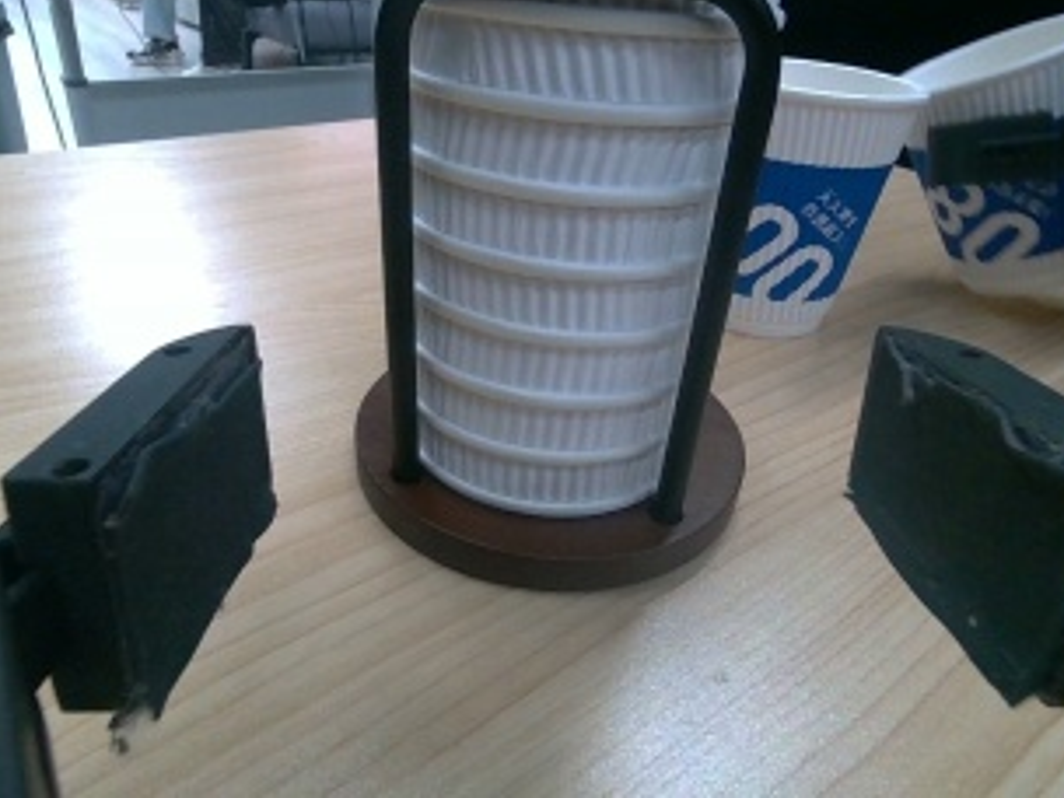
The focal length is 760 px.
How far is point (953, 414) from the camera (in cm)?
8.5
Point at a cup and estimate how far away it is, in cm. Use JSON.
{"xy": [845, 113], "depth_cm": 23.8}
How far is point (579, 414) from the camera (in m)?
0.164
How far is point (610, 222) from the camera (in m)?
0.143
